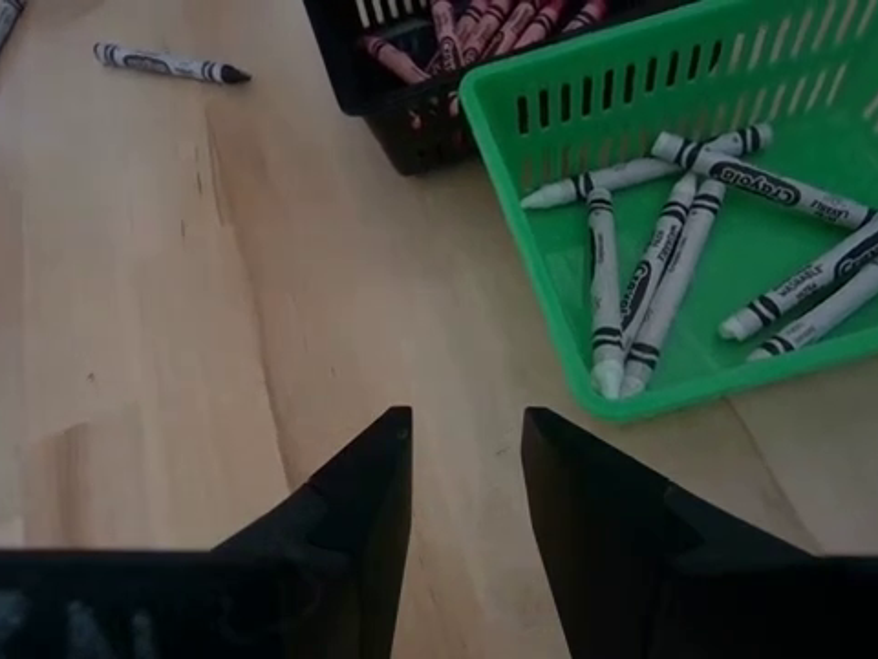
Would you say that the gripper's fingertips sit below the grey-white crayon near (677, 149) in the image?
Yes.
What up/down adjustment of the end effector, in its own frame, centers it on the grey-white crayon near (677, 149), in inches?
Shift 1.8in up.
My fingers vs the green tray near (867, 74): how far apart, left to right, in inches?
Maybe 5.6in right.
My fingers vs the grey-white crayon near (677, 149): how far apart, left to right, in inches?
Maybe 3.1in right.
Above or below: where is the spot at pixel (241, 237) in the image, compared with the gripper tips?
The spot at pixel (241, 237) appears above the gripper tips in the image.
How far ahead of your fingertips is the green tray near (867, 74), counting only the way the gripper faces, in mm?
Around 121mm forward.
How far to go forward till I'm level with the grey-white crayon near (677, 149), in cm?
11.6cm more.
